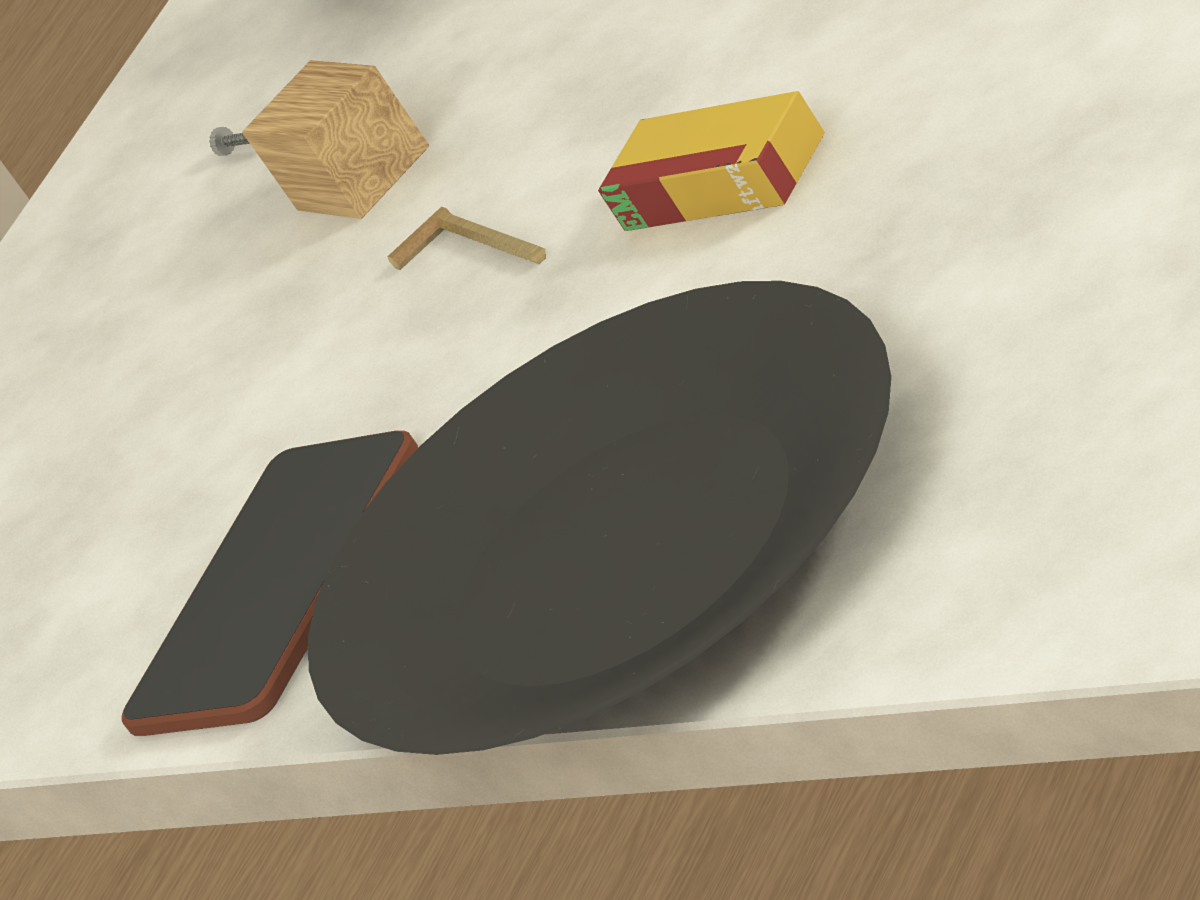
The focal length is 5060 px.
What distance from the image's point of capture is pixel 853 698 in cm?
158.5

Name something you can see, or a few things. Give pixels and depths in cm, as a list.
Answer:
- box (712, 161): 184.2 cm
- bolt (225, 141): 209.8 cm

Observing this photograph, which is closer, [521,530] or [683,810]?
[521,530]

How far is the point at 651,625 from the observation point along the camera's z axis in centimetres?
166.8

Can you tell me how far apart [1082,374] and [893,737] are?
15.2cm

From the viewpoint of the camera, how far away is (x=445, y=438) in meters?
1.793

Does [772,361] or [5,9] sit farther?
[5,9]

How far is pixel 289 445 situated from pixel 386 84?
0.180 meters

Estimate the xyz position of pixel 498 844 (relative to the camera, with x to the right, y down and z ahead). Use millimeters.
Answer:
(-58, 224, 2876)

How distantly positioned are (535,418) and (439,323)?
12.8cm

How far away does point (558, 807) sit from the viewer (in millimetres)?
2873

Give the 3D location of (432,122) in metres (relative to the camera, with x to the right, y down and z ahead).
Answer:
(-0.067, -0.131, 2.030)

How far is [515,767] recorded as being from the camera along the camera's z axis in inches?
65.99

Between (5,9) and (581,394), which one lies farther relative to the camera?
(5,9)

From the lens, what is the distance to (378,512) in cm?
177.9

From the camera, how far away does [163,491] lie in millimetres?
1916

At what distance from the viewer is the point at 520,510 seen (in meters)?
1.764

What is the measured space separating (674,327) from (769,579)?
17.2 centimetres
